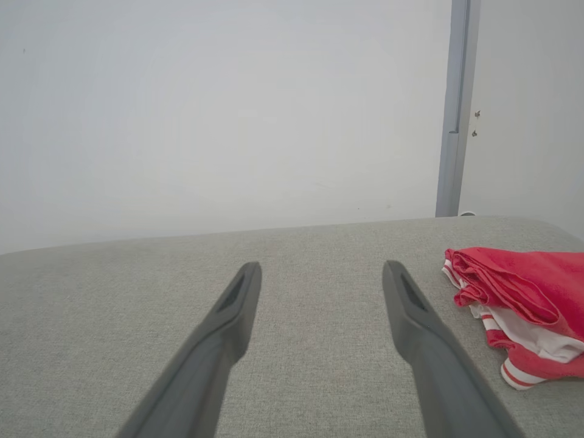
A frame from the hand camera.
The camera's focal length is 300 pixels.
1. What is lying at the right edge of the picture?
Red and white cloth
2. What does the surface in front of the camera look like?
It is a flat, grey surface with a fabric-like texture.
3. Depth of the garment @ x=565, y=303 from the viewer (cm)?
It's about 20.8 cm away.
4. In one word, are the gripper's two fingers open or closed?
Open
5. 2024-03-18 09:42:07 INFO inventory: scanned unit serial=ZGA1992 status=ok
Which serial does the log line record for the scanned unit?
The scanned unit's serial is ZGA1992.
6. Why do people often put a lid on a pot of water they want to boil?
A lid traps heat so the water boils sooner.
